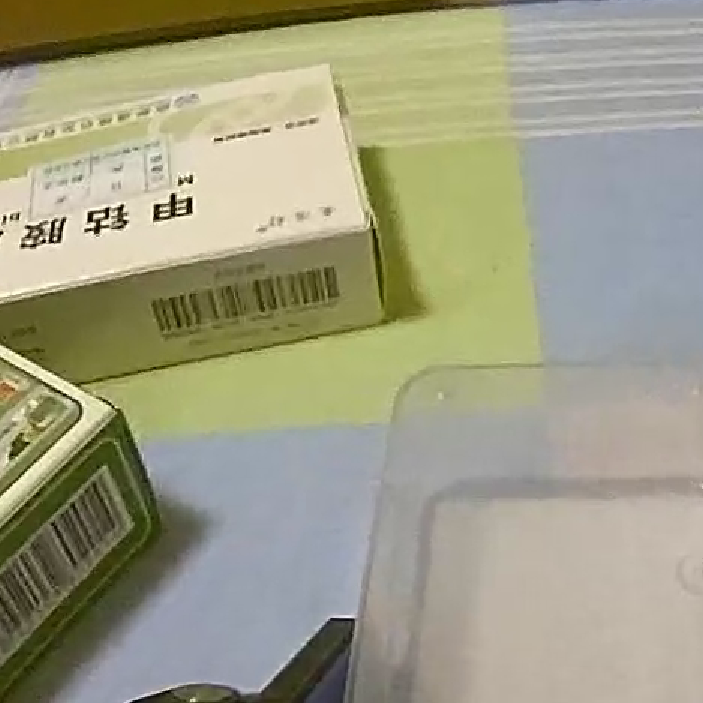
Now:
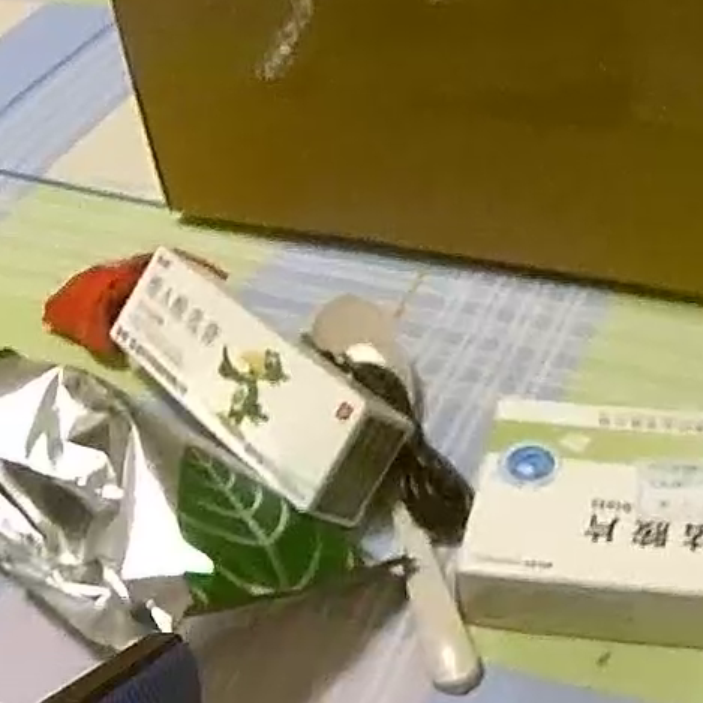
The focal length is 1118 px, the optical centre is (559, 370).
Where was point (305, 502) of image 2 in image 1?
out of view
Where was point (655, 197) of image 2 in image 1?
out of view
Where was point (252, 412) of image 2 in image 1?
out of view
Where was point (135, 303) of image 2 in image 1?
out of view
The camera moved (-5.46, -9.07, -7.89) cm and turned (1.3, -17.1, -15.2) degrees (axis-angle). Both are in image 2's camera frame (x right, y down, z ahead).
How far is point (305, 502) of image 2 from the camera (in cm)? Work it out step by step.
Same point in image 1: out of view, so can't triangulate
Depth ≈ 32.7 cm
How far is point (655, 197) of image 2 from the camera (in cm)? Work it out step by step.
Same point in image 1: out of view, so can't triangulate
Depth ≈ 40.3 cm
